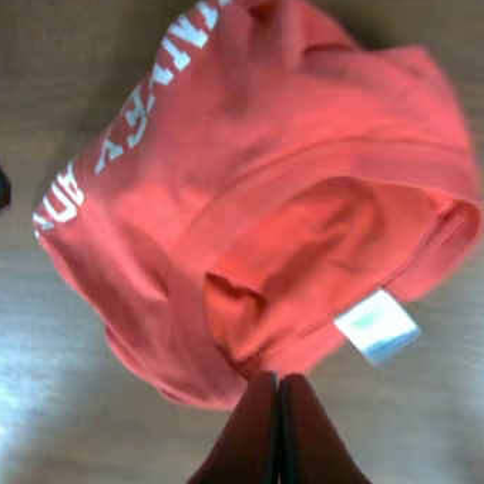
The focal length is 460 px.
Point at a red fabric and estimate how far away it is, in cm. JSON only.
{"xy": [268, 197], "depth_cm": 24.0}
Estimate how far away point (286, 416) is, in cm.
7.3
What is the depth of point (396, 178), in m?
0.234
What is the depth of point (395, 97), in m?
0.231
